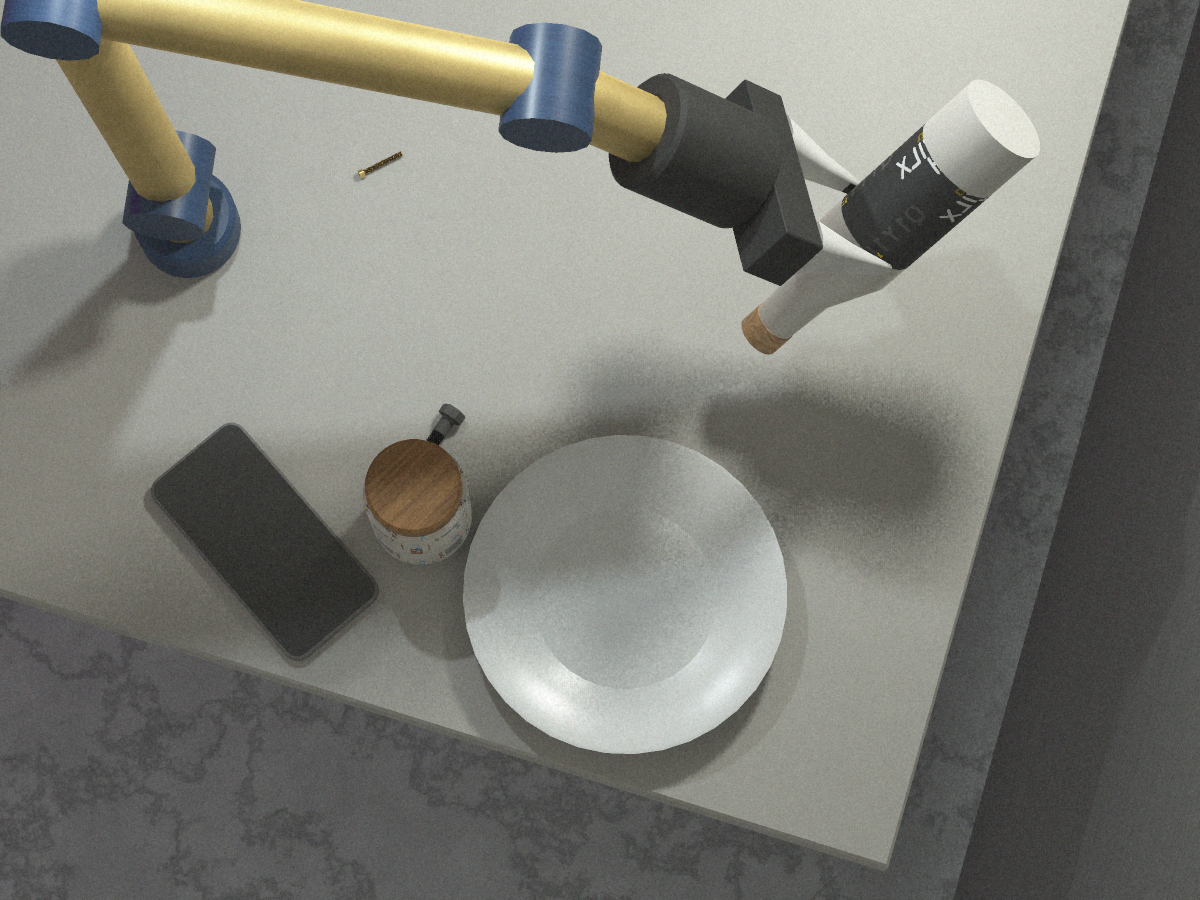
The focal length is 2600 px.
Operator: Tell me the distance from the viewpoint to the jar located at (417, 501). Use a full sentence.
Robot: The estimated depth of the jar located at (417, 501) from the camera is 1.65 meters.
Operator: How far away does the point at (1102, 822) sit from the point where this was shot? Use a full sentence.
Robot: As far as I can tell, the point at (1102, 822) is 1.79 meters from the camera.
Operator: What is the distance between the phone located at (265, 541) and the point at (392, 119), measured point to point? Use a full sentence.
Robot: A string stretched from the phone located at (265, 541) to the point at (392, 119) would measure 0.31 meters.
